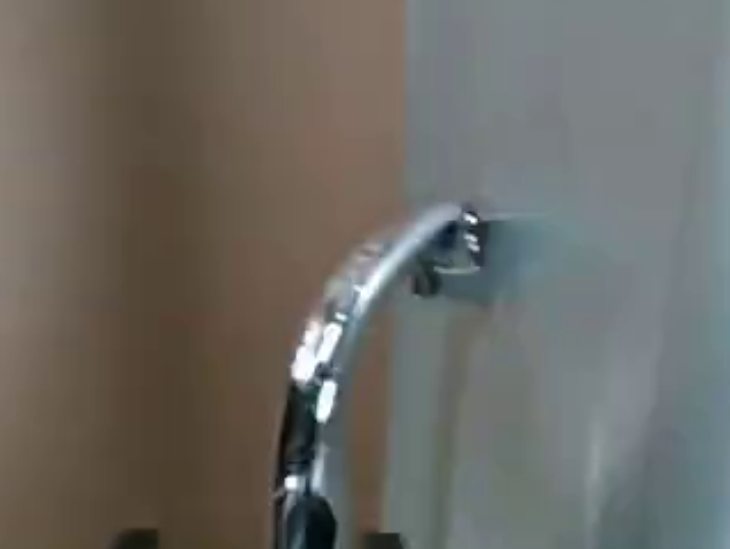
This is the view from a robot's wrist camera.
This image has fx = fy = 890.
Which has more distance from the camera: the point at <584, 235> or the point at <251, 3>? the point at <251, 3>
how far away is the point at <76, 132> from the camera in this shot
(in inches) 14.8 inches
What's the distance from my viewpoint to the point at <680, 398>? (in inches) 5.9 inches
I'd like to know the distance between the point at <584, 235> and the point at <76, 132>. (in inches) 10.1 inches
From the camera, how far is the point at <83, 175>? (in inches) 15.0 inches
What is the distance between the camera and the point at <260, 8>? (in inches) 14.2 inches
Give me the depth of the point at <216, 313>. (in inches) 15.7 inches
